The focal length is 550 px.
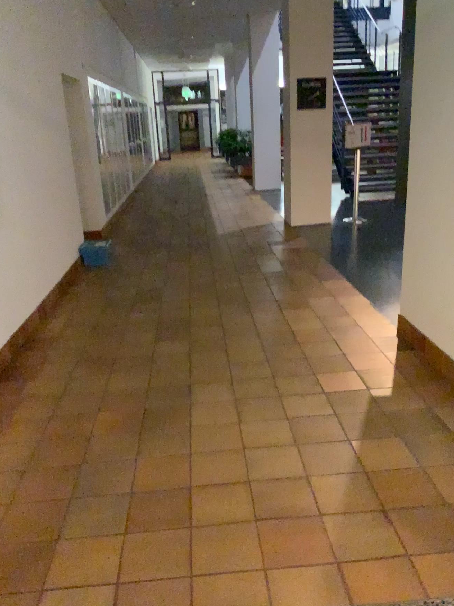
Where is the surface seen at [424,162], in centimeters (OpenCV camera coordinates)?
(119, -84, 331)

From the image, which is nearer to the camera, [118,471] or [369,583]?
[369,583]

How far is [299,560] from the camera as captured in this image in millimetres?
1922

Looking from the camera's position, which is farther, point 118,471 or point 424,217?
point 424,217

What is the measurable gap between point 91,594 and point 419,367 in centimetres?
228

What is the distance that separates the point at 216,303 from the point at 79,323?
3.85 ft

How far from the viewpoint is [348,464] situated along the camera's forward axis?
96.2 inches

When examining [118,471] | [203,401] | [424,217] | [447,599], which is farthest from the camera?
[424,217]

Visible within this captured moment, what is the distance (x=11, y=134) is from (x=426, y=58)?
2.94 m

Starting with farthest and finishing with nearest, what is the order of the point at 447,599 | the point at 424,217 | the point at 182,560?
1. the point at 424,217
2. the point at 182,560
3. the point at 447,599

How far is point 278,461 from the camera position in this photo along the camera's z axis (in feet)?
8.20

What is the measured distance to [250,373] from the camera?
11.3ft

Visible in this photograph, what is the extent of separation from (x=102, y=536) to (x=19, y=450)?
844mm

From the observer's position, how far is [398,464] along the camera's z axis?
2.42 meters

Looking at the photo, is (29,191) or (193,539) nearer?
(193,539)

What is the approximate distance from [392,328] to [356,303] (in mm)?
671

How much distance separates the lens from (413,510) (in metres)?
2.13

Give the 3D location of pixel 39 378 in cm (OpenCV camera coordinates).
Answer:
(-119, 48, 350)

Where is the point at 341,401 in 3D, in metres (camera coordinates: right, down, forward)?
(0.62, 0.54, 3.00)

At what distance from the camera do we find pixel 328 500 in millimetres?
2215

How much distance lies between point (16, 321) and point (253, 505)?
2487 mm

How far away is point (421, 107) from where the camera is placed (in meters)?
3.28

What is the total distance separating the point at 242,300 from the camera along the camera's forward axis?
15.9 ft
